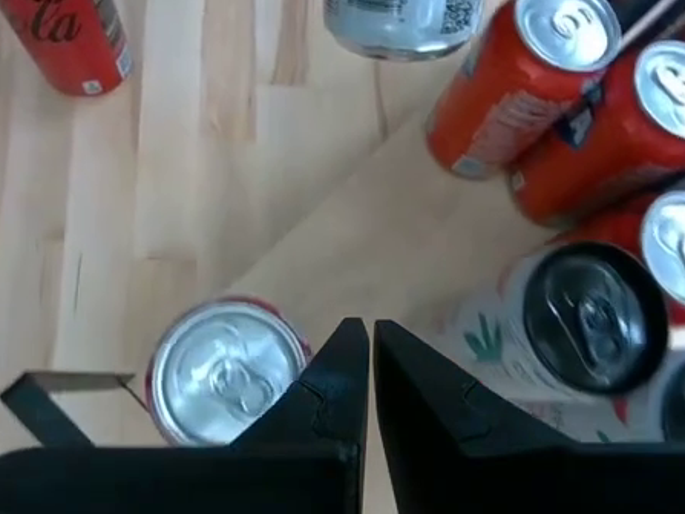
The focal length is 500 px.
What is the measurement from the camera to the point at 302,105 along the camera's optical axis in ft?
1.30

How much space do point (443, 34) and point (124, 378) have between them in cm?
23.7

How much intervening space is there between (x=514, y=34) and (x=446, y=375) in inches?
8.49

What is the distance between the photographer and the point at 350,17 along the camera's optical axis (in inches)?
6.64

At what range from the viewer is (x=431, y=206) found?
1.126 feet

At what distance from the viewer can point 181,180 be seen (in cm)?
36.4

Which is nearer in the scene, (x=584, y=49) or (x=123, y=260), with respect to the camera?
(x=584, y=49)

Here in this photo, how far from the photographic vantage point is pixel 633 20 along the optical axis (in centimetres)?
27.9

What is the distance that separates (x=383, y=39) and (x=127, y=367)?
0.27 m

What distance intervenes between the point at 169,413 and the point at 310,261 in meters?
0.16

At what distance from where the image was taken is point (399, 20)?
16.2cm

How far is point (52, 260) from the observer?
33.5 cm

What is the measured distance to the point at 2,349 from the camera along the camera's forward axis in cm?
31.7

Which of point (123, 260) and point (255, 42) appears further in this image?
point (255, 42)

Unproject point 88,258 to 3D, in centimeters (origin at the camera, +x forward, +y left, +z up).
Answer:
(34.0, 17.6, -0.1)

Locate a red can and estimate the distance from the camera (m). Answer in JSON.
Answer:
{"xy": [226, 376], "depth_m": 0.178}

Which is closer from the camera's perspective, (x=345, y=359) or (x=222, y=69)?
(x=345, y=359)

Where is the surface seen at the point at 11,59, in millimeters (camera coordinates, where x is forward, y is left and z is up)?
(366, 249, 149)
